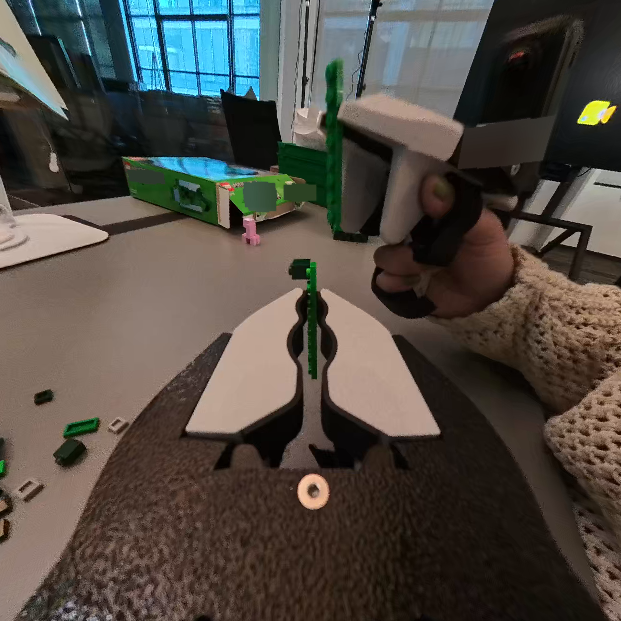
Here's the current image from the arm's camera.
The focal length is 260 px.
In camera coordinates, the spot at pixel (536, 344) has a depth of 188 mm.
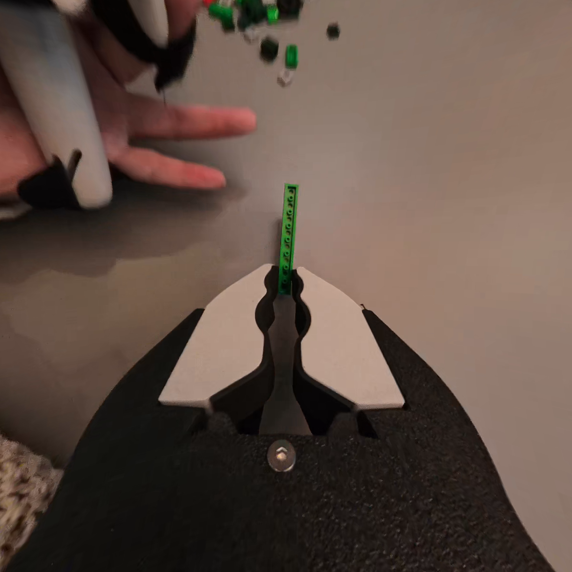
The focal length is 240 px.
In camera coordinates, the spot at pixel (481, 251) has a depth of 172 mm.
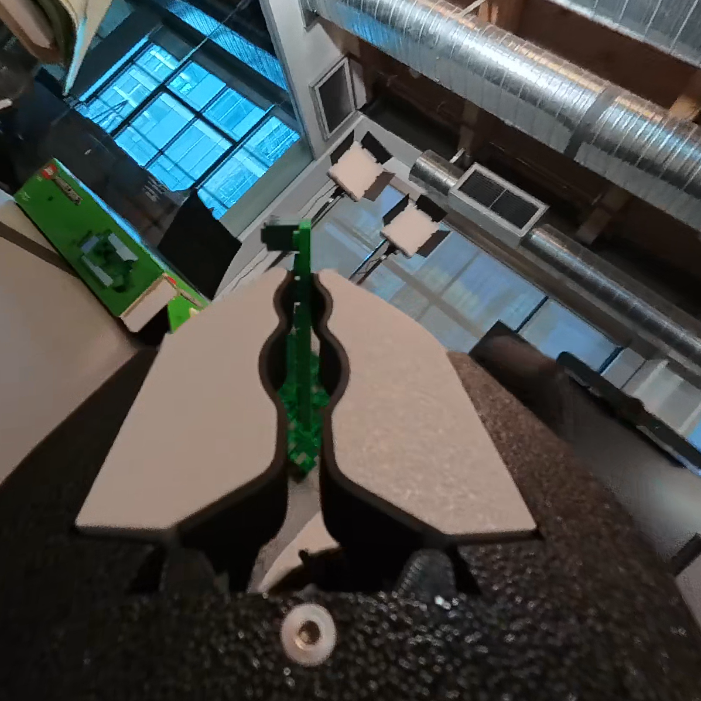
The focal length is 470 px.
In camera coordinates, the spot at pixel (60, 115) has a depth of 3359 mm.
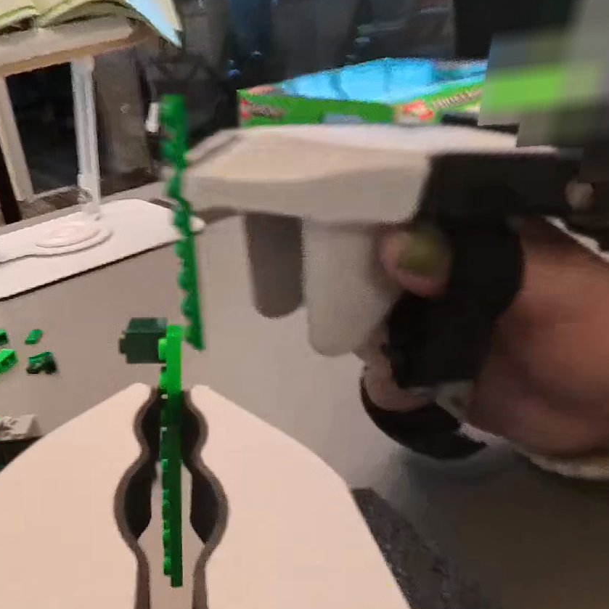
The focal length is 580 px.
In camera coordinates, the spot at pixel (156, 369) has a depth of 331 mm.
